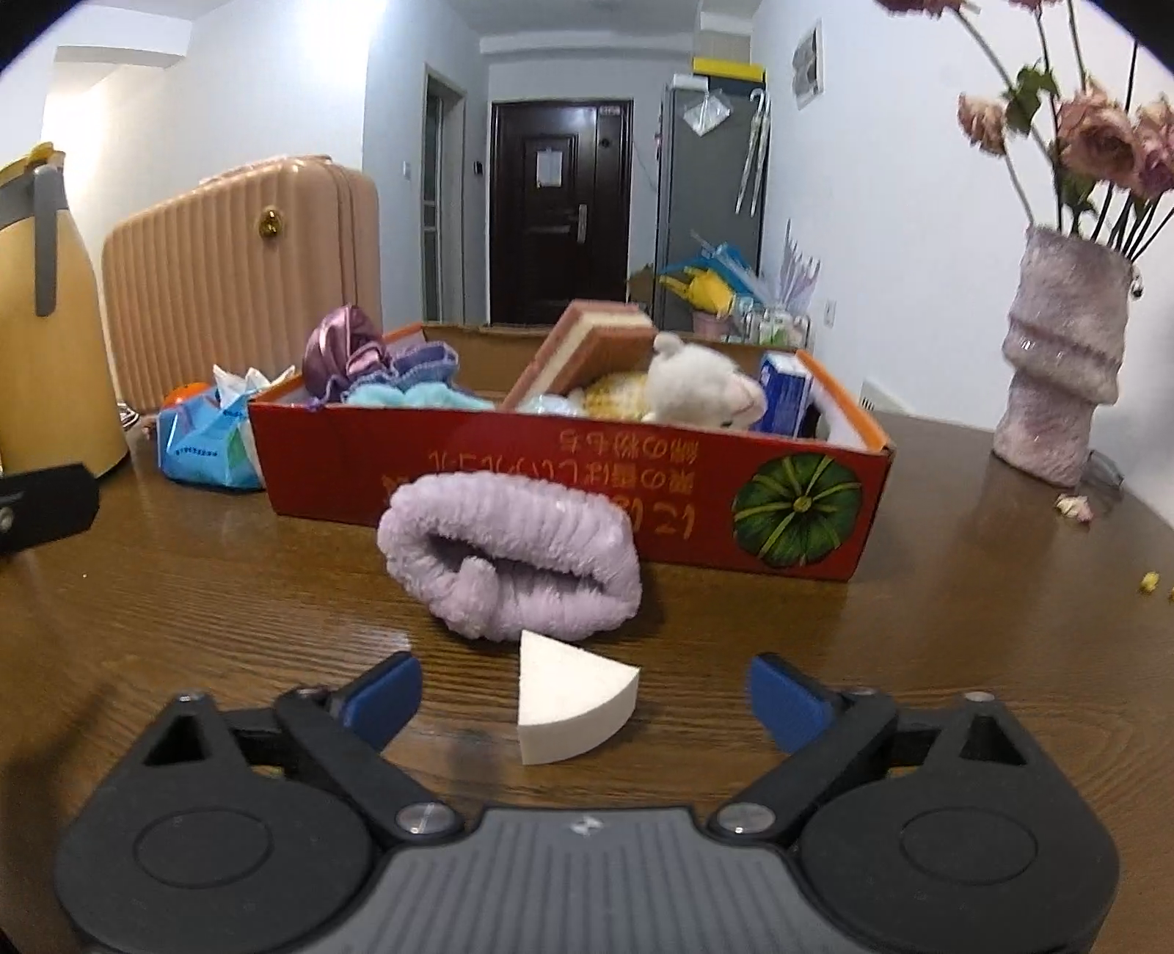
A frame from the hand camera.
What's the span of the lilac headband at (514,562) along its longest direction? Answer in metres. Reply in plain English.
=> Tip to tip, the lilac headband at (514,562) measures about 0.095 m.
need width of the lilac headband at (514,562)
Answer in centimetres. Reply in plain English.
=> Edge to edge, the lilac headband at (514,562) spans 6.5 cm.
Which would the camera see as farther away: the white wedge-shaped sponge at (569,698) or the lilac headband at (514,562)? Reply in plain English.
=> Of the white wedge-shaped sponge at (569,698) and the lilac headband at (514,562), the one sitting further away is the lilac headband.
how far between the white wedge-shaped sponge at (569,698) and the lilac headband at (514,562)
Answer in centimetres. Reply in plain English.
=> Measured point to point, the white wedge-shaped sponge at (569,698) and the lilac headband at (514,562) are 6.8 cm apart.
